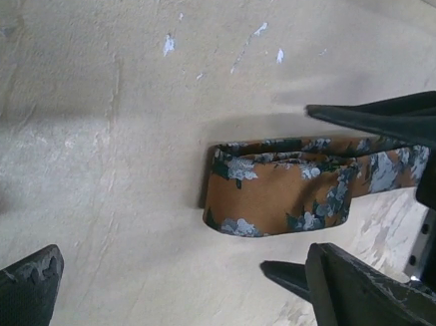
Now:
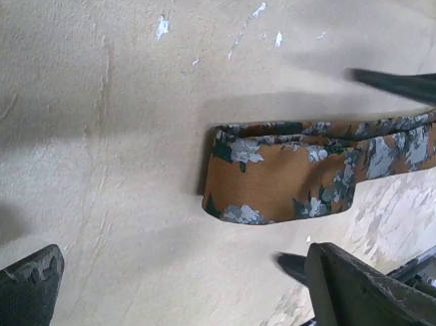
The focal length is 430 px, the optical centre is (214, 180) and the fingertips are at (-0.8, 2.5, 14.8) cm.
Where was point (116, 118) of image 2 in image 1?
[124, 126]
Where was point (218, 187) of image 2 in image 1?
[216, 202]
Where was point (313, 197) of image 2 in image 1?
[307, 212]
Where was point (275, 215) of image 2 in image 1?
[270, 229]
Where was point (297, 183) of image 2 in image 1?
[291, 199]
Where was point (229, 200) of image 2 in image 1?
[226, 214]
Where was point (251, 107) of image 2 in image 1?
[253, 119]
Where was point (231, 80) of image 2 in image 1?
[234, 93]
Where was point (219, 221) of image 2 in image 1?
[218, 232]
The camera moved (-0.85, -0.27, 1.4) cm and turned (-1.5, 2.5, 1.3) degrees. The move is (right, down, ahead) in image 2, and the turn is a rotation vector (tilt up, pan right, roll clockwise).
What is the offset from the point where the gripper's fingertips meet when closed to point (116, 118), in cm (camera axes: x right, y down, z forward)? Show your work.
In image 1: (124, 126)
Lens distortion: small
Without the rotation = (124, 126) rotated by (1.5, -2.5, -1.3) degrees = (103, 116)
Parallax in x = 103 − 116 = -13 px
Pixels from centre = 103 − 214 = -111 px
Depth = (focal length × move right − pixels from centre × move ahead) / parallax = (430 × (-0.85) − (-111) × 1.4) / (-13) = (-365.5 − (-155.4)) / (-13) = -210.1 / (-13) = 16.2 cm
Right of the camera = (x − centre x) × depth / focal length = (116 − 214) × 16.2 / 430 = -3.7 cm
Down from the camera = (y − centre y) × depth / focal length = (118 − 180) × 16.2 / 430 = -2.3 cm
Offset = (right, down, depth) − fingertips = (-3.7, -2.3, 16.2) − (-0.8, 2.5, 14.8) = (-2.9, -4.8, 1.4) cm
Between the fingers? no
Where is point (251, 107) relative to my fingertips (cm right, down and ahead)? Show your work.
In image 1: (253, 119)
Lens distortion: small, but the point shifts too little to triangulate reliably
Depth ≈ 21.5 cm
Right of the camera = (x − centre x) × depth / focal length = (251 − 214) × 21.5 / 430 = 1.9 cm
Down from the camera = (y − centre y) × depth / focal length = (107 − 180) × 21.5 / 430 = -3.6 cm
Offset = (right, down, depth) − fingertips = (1.9, -3.6, 21.5) − (-0.8, 2.5, 14.8) = (2.7, -6.1, 6.7) cm
Between the fingers? no
